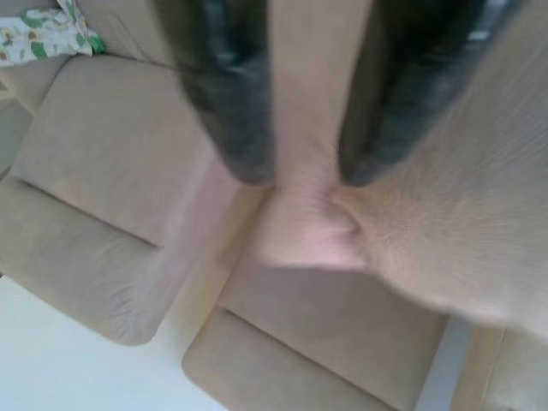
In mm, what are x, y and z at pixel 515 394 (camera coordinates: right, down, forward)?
(316, 244, 441)

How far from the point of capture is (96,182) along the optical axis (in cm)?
84.1

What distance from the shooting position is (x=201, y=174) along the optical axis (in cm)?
77.4

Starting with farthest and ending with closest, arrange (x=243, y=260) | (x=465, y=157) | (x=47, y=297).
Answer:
1. (x=243, y=260)
2. (x=47, y=297)
3. (x=465, y=157)

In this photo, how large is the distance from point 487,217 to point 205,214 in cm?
75.3

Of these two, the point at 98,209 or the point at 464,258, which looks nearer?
the point at 464,258

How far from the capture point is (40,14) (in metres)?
0.870

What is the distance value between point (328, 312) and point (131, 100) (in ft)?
2.425

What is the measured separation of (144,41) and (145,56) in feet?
0.147

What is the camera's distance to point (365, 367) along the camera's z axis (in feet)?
2.724

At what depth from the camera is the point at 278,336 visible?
88.4 cm

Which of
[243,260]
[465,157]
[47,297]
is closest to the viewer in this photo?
[465,157]

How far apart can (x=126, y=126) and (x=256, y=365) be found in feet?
2.262

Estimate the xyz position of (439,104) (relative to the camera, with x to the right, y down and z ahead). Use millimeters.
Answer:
(30, -19, 62)

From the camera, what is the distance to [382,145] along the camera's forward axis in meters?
0.074

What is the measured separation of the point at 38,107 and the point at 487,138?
1.219m

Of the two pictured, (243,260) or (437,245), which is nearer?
(437,245)

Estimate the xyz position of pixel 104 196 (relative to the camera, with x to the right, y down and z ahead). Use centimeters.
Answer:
(-41.2, -2.8, 82.7)

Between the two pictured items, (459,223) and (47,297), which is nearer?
(459,223)

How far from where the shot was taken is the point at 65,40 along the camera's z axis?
35.71 inches

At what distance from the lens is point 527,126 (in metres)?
0.091

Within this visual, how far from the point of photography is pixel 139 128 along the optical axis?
83.9 centimetres

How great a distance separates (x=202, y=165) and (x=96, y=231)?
0.303 meters
